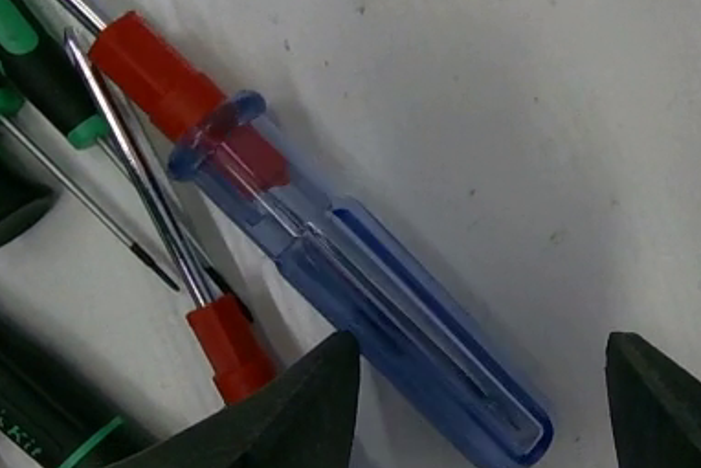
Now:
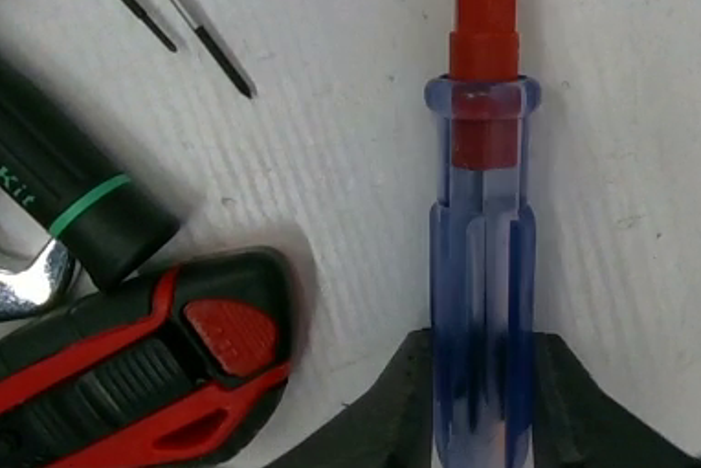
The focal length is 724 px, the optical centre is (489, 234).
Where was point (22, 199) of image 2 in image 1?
[31, 450]
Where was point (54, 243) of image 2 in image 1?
out of view
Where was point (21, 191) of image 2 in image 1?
[30, 445]
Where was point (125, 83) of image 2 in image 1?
[119, 340]
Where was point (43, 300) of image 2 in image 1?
out of view
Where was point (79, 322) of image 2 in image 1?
out of view
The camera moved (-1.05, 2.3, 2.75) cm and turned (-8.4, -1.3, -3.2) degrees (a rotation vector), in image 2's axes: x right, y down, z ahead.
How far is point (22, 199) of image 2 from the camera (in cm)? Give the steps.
In image 1: (31, 450)
Lens distortion: too large to triangulate
Estimated depth ≈ 12.2 cm
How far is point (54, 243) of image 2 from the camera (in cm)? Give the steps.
In image 1: out of view, so can't triangulate
Estimated depth ≈ 13.6 cm
